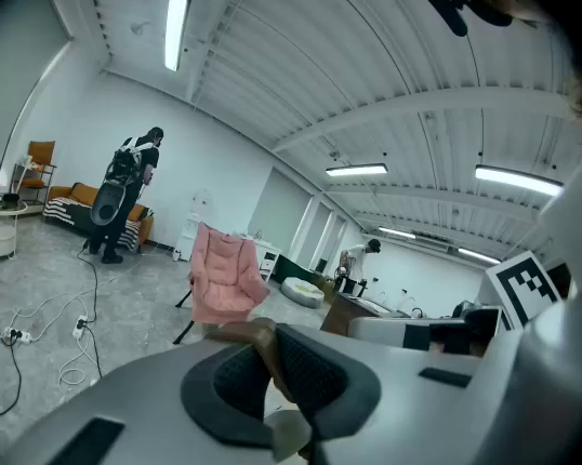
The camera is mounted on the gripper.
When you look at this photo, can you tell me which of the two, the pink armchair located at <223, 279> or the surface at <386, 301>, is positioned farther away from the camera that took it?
surface at <386, 301>
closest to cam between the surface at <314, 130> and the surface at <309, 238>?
surface at <314, 130>
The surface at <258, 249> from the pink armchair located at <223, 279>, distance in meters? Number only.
1.82
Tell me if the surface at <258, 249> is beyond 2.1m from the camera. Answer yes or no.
Yes.
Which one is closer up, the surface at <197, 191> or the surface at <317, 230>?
surface at <197, 191>
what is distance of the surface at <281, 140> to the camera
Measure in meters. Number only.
3.04
